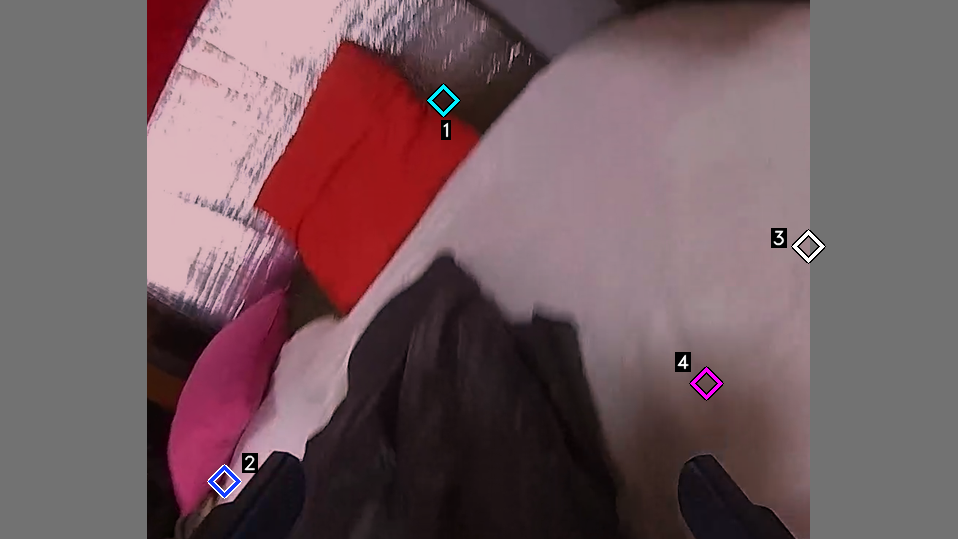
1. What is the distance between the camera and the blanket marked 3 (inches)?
Around 6.7 inches.
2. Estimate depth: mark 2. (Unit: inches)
Around 28.5 inches.
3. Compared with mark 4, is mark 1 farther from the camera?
Yep.
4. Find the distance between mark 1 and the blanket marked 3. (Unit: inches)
Around 33.2 inches.
